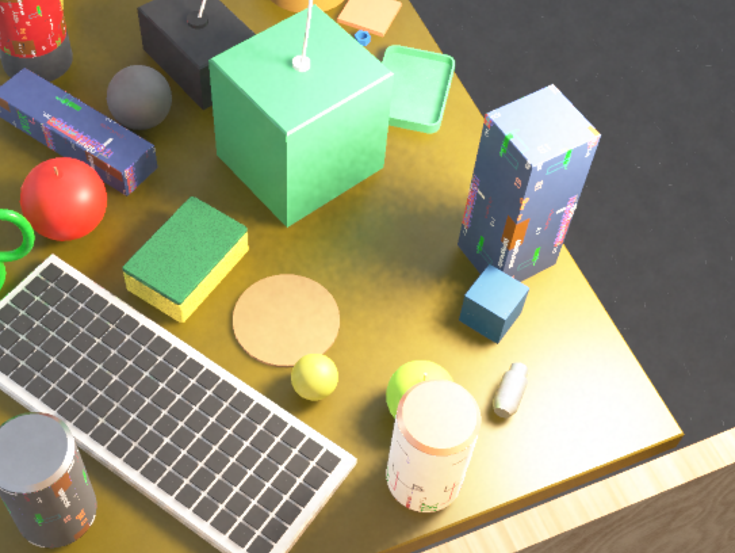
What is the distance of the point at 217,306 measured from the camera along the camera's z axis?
1.032 meters

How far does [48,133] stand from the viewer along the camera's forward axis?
110.5 cm

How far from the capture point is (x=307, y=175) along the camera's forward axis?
3.428ft

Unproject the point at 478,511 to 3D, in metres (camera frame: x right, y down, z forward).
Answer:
(0.095, 0.201, 0.933)

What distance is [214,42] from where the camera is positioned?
113.8cm

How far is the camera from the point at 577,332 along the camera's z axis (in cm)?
104.0

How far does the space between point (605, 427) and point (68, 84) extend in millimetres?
670

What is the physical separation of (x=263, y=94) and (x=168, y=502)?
0.373m

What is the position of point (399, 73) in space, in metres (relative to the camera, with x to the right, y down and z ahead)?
(0.036, -0.226, 1.213)

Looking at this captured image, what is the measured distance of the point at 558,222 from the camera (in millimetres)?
1011

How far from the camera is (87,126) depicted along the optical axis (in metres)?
1.100

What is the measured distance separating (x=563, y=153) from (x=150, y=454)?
0.433 meters

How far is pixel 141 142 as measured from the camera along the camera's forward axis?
1.092 meters

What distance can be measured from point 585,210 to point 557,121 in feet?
4.299

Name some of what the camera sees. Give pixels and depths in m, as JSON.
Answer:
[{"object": "coaster", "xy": [286, 320], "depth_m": 1.024}, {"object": "keyboard", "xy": [159, 414], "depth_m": 0.948}]
